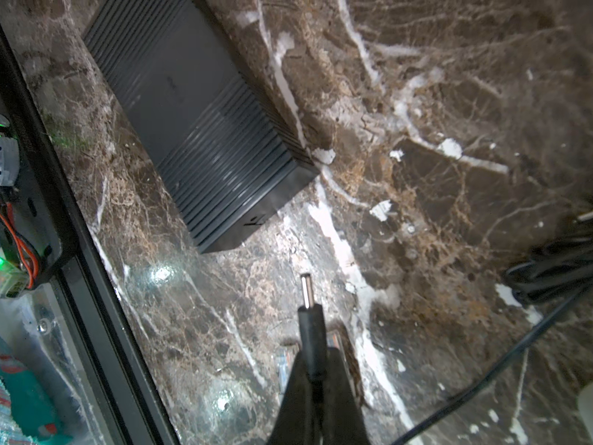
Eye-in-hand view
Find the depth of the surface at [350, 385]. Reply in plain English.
The z-distance from the camera to the surface at [350, 385] is 2.9 inches.
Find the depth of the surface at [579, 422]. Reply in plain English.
The z-distance from the camera to the surface at [579, 422] is 3.6 inches.
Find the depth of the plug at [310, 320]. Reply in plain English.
The z-distance from the camera to the plug at [310, 320] is 2.9 inches.
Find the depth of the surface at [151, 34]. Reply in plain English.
The z-distance from the camera to the surface at [151, 34] is 5.2 inches.
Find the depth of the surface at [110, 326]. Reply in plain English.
The z-distance from the camera to the surface at [110, 326] is 7.8 inches.
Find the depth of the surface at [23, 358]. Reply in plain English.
The z-distance from the camera to the surface at [23, 358] is 9.1 inches.
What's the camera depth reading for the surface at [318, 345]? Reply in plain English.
The estimated depth of the surface at [318, 345] from the camera is 2.9 inches.
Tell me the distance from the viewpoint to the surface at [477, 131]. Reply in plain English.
The camera sees the surface at [477, 131] at a depth of 3.9 inches.
